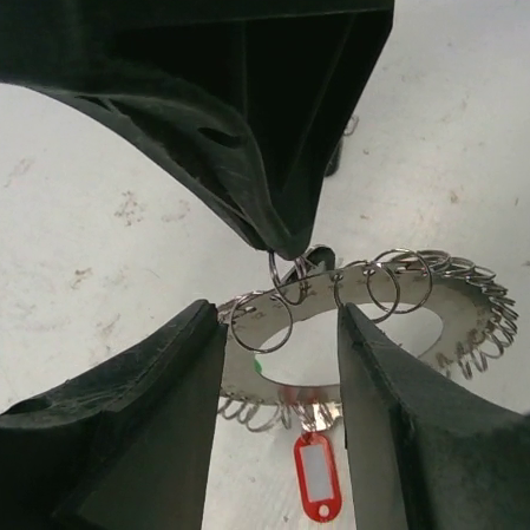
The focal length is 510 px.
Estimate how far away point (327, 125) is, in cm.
14.5
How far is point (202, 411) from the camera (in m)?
0.118
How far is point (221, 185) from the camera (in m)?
0.125
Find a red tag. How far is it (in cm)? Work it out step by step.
Position in the image: (312, 450)
Endpoints: (299, 480), (336, 474)
Size in the image = √((336 - 299)² + (480 - 474)²) = 37 px
Real size ≈ 2.2 cm
Distance = focal length · real size / size in the image = 510 · 2.2 / 37 = 30.3 cm
